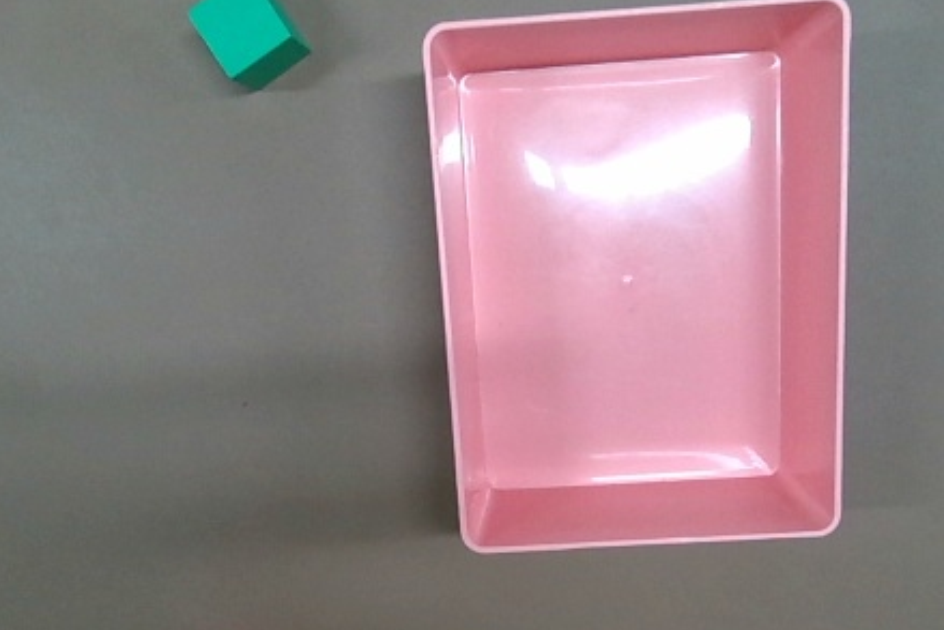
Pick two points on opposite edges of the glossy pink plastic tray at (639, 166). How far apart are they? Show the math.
True span ≈ 32.7 cm
Opposite edges: (634, 11), (675, 540)
Span in the image = √((675 - 634)² + (540 - 11)²) = 531 px
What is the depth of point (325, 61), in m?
0.569
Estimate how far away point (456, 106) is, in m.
0.565
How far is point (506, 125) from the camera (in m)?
0.573
